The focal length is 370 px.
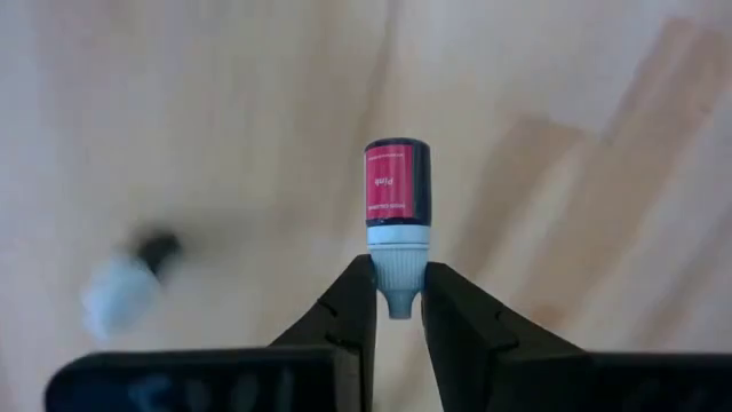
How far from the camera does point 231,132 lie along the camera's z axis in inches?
5.50

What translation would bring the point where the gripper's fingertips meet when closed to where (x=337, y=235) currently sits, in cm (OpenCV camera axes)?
(-2.4, -0.8, 5.5)

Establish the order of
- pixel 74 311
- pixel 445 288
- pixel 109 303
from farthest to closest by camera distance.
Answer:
pixel 74 311, pixel 109 303, pixel 445 288

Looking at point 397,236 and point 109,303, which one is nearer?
point 397,236

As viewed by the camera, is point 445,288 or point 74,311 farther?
point 74,311

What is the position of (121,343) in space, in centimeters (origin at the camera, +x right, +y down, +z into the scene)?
(-12.1, 6.6, 17.9)

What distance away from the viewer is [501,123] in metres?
0.149

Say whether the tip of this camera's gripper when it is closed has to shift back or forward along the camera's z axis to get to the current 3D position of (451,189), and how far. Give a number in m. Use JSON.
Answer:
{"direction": "forward", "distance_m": 0.051}

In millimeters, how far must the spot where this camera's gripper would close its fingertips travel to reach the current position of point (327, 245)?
64

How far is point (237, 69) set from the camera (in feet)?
0.427

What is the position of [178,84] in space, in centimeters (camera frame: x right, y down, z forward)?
(-6.7, -4.4, 13.0)

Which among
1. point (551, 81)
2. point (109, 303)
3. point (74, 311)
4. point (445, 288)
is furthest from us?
point (74, 311)

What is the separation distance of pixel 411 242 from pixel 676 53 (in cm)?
13.9

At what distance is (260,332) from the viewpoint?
185 millimetres

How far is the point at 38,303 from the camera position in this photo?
0.164 meters

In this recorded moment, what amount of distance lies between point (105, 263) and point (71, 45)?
8.8 centimetres

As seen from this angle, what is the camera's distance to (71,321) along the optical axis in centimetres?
17.0

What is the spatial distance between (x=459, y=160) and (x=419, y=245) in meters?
0.070

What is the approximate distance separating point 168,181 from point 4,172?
5.8cm

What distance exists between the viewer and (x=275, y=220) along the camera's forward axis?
15.8 centimetres

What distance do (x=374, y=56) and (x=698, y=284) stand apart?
0.215m

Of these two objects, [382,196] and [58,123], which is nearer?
[382,196]

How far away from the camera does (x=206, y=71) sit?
0.129m

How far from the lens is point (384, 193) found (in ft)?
0.316

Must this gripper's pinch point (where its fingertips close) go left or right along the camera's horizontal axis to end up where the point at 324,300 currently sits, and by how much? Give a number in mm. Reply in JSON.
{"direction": "left", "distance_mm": 19}

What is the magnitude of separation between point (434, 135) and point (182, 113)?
3.76 inches

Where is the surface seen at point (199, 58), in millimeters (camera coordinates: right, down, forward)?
(-59, -52, 127)
